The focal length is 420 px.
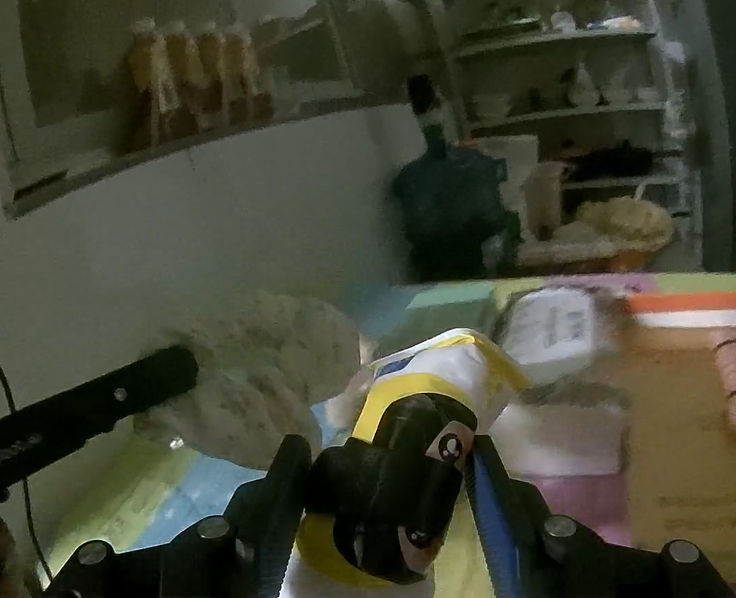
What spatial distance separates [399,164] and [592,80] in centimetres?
116.5

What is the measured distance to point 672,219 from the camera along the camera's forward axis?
100.4cm

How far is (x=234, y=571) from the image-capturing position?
66 mm

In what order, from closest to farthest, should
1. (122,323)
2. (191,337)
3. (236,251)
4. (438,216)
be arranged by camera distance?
1. (191,337)
2. (122,323)
3. (236,251)
4. (438,216)

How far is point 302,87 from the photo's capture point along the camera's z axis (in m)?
0.93

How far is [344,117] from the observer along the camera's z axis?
876 millimetres

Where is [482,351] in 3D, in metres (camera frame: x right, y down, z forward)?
(0.035, 0.016, 0.127)

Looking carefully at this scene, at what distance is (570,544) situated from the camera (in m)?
0.07

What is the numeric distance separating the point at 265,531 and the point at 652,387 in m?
0.27

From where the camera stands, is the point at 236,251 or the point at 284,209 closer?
the point at 236,251

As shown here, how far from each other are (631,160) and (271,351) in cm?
201.1

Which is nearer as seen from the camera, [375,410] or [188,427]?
[375,410]

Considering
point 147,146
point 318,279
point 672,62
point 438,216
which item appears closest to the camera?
point 147,146

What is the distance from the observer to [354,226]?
87.5cm

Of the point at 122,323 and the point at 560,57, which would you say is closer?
the point at 122,323

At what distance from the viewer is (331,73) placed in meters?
1.06

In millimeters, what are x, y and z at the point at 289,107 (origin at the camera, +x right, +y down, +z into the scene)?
(-144, -345, 702)

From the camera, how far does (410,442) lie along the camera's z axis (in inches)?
4.04

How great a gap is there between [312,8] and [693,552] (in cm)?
129.8

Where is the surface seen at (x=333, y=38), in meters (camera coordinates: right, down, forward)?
(-0.109, -0.771, 1.084)

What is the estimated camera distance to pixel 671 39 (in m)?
1.39

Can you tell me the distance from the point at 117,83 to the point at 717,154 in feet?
6.82

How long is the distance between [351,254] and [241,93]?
394 mm
